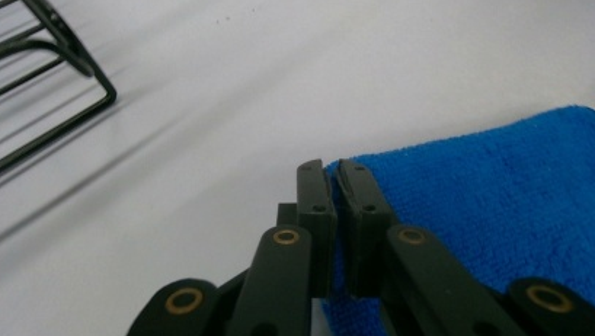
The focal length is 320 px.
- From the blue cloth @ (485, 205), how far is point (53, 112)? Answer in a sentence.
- From the blue cloth @ (485, 205) to point (53, 112) it is 7.0 in.
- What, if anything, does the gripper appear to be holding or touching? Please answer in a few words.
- Possibly a blue cloth; contact is unclear.
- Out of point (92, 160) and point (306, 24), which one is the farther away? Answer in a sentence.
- As for point (92, 160) and point (306, 24), the farther away is point (306, 24).
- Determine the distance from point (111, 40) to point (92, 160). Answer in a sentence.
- Point (92, 160) lies at a distance from point (111, 40) of about 2.6 in.
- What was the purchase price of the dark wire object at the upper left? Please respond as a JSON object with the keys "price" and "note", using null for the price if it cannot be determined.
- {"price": null, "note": "The price cannot be determined from the photo."}
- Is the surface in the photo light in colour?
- Yes, the surface is light in colour.
